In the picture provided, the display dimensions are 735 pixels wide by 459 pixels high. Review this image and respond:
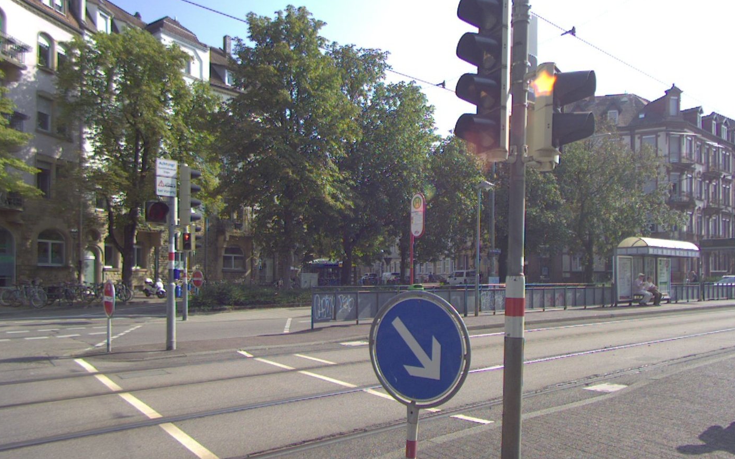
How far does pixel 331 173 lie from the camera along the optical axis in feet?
79.8

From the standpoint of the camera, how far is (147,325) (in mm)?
13361

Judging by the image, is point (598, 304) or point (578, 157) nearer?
point (598, 304)

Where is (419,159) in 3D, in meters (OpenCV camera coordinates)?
(2.51, -3.25, 25.65)

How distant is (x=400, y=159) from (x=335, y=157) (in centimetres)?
347

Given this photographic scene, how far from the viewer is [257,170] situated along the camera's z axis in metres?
23.5

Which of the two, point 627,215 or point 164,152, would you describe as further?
point 627,215

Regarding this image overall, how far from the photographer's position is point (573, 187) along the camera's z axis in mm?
35879

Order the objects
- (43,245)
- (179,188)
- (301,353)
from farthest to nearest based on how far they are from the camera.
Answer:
(43,245)
(179,188)
(301,353)

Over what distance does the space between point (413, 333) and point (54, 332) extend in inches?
465

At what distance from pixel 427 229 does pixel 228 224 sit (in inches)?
702

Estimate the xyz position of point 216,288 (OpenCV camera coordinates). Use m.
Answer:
(-5.95, 2.23, 19.97)

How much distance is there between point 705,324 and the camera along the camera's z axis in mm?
14291

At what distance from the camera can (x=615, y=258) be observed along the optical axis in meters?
22.5

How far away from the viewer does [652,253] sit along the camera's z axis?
2472 cm

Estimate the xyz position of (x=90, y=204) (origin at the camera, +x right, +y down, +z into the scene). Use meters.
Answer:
(-16.99, -1.46, 31.35)

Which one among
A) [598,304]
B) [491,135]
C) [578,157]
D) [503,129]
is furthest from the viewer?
[578,157]

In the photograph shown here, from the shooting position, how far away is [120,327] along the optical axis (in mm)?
12787

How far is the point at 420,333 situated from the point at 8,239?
29833mm

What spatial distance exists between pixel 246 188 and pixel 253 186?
1.84 feet

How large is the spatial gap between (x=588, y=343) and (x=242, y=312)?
38.9 feet

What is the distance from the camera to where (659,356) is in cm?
896

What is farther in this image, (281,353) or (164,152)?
(164,152)
